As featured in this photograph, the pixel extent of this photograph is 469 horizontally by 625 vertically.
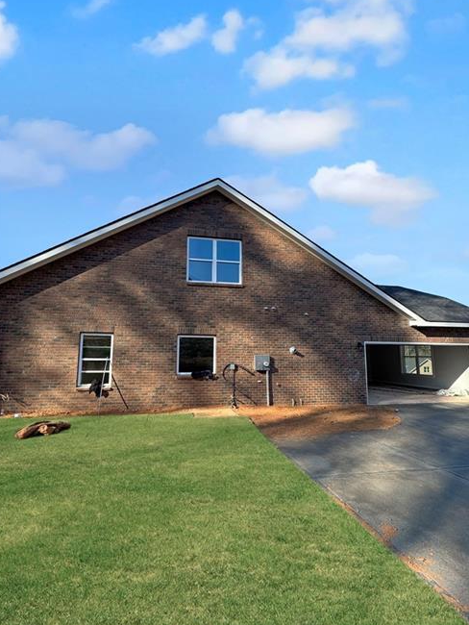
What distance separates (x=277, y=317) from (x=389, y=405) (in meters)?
5.10

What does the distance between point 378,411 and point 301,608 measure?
10.3 meters

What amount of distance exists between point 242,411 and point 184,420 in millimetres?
2443

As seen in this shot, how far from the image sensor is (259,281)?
45.8ft

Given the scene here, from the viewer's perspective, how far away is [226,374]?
13.2m

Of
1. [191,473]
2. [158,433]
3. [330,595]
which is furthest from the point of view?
[158,433]

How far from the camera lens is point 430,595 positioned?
313 cm

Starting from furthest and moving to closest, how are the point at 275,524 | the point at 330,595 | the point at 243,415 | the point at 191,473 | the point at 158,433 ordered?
the point at 243,415, the point at 158,433, the point at 191,473, the point at 275,524, the point at 330,595

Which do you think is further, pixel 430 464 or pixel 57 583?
pixel 430 464

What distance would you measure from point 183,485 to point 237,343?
26.6ft

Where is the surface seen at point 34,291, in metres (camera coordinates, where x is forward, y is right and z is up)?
(12.04, -6.33, 0.66)

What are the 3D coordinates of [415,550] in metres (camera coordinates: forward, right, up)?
(3.90, 1.80, -2.36)

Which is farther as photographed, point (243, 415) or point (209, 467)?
point (243, 415)

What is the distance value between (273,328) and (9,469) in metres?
9.35

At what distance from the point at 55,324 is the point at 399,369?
18.0m

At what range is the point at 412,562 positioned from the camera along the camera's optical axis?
12.0ft

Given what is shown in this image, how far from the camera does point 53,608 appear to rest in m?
2.83

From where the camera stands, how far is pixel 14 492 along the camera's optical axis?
5.14 metres

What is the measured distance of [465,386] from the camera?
633 inches

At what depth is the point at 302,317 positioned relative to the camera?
46.3ft

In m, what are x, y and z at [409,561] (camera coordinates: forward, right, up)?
(3.69, 1.65, -2.33)

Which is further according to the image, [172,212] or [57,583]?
[172,212]

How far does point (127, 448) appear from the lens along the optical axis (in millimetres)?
7406
